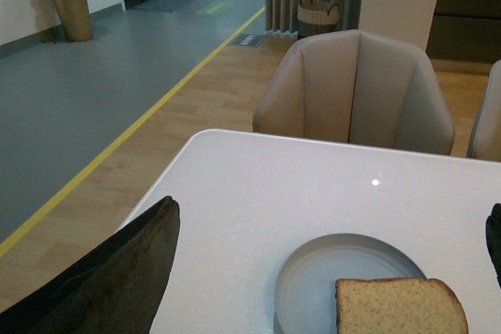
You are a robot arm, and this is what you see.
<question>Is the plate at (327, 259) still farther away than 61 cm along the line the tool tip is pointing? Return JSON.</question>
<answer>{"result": false}</answer>
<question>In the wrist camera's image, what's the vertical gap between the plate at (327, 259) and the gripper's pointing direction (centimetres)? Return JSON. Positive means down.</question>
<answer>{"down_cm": 34.4}</answer>
